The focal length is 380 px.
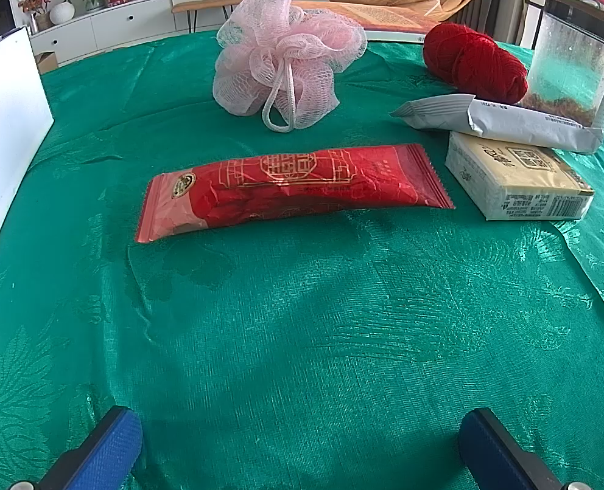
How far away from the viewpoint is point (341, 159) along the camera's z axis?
15.2 centimetres

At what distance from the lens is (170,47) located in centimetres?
39.0

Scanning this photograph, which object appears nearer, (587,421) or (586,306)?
(587,421)

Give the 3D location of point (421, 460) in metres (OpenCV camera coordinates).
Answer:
(0.036, 0.062, 0.093)

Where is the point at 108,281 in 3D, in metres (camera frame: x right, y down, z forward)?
(-0.080, 0.013, 0.140)

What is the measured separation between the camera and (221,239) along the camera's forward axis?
156 millimetres

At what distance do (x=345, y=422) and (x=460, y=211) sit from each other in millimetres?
119

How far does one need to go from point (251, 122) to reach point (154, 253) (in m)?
0.12

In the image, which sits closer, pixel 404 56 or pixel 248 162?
pixel 248 162

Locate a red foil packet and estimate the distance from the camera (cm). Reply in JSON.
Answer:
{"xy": [293, 189], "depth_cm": 14.6}

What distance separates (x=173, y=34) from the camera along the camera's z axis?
7.153 feet

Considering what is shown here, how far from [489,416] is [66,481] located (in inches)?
4.38

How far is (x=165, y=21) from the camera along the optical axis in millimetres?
2111

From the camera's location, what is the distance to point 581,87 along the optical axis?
210mm

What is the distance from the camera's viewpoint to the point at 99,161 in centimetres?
20.7

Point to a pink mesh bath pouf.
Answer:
(283, 54)

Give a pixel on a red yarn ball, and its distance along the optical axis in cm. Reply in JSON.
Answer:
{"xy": [472, 59], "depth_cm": 26.1}

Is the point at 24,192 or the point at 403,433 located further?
the point at 24,192

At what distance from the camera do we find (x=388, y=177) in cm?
15.3

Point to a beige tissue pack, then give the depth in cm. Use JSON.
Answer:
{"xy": [519, 177], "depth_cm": 15.8}

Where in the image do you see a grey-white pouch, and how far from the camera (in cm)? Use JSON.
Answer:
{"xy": [506, 123], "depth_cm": 16.5}

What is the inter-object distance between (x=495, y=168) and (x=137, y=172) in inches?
7.35
